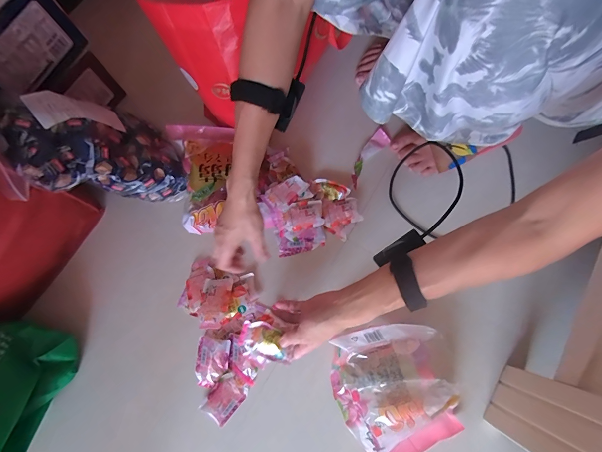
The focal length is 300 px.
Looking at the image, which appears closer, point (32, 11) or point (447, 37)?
point (447, 37)

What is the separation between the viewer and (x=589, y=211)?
243mm

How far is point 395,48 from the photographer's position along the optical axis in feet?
0.87

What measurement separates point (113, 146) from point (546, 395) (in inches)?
27.74

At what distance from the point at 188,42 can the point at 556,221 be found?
489mm

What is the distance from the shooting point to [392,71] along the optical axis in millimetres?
278

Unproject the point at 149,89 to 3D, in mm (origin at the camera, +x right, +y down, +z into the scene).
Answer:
(-329, -295, 647)

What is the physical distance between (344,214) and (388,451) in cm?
36.7

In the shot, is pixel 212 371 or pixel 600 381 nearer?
pixel 600 381

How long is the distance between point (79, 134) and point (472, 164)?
66.9 centimetres

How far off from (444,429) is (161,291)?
0.51 metres

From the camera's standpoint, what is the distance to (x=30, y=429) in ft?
1.42

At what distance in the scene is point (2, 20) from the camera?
0.39 metres

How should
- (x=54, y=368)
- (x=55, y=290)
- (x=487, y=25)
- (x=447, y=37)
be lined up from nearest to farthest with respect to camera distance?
(x=487, y=25), (x=447, y=37), (x=54, y=368), (x=55, y=290)

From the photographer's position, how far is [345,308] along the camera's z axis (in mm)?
379

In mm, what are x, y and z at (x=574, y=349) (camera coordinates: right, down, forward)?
(368, 166, 402)

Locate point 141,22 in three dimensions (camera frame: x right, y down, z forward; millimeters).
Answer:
(-307, -393, 575)

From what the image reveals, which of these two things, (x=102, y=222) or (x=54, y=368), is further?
(x=102, y=222)

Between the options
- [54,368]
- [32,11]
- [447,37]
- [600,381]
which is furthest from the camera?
[54,368]

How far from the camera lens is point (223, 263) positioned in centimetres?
44.1

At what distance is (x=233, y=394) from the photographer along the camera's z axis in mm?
481

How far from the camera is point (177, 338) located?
0.52 metres

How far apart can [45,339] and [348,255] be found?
1.635ft
